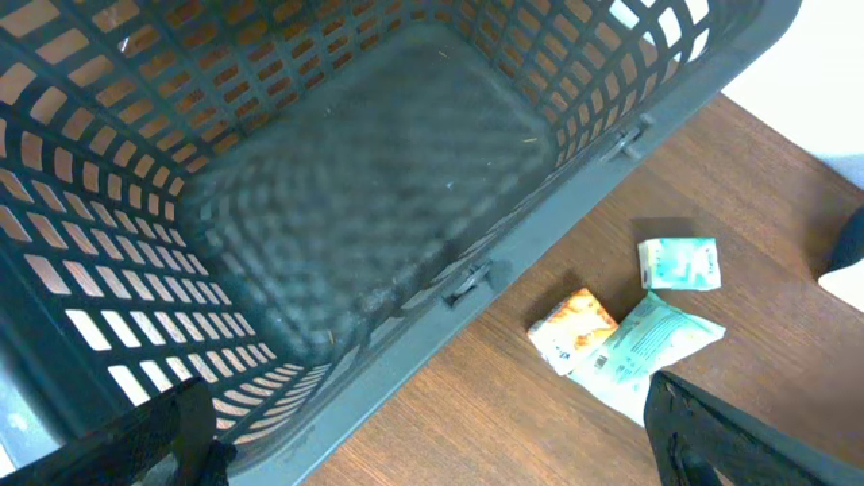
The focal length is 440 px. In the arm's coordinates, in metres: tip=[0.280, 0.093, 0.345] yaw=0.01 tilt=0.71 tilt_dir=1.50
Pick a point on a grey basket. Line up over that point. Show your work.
Grey basket: at (272, 261)
Where the gripper would land: (417, 380)
Offset right in the image ≈ -0.125 m
Offset up in the image ≈ 0.090 m
Image right, in the arm's axes = (cos(yaw), sin(yaw)) = (cos(0.01), sin(0.01)) = (1.000, 0.010)
Image up, in the arm's axes = (-sin(yaw), cos(yaw)) = (-0.010, 1.000)
Move = offset right × image right + offset up × image up = -0.125 × (1.000, 0.010) + 0.090 × (-0.010, 1.000) = (-0.126, 0.089) m
New position = tip + move = (0.280, 0.093) + (-0.126, 0.089) = (0.154, 0.182) m
Length of the move = √((-0.126)² + 0.089²) = 0.154 m
Lined up before the move (within 0.02 m)? 0.154 ≥ 0.02, so no
